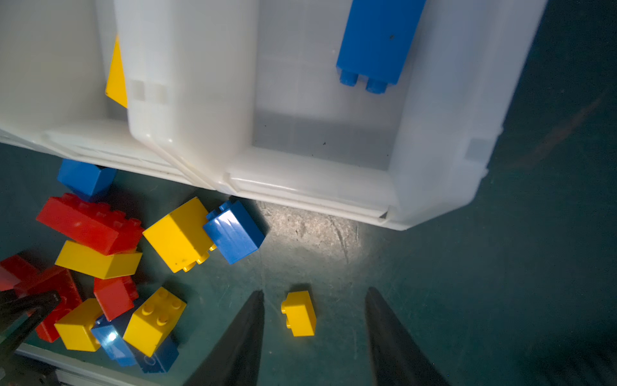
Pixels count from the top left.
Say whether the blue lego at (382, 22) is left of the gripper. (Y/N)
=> N
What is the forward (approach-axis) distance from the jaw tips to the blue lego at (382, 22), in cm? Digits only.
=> 5.9
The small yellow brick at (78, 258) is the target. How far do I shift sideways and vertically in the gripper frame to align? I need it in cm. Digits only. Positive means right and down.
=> [-19.4, 5.1]
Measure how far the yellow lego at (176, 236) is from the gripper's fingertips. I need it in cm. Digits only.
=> 12.0
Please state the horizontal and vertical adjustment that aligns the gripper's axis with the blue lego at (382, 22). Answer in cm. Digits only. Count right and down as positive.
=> [3.6, -10.3]
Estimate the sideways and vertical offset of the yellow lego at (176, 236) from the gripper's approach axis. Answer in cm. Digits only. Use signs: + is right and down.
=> [-9.8, 2.1]
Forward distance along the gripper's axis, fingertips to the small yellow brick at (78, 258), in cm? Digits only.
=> 7.6
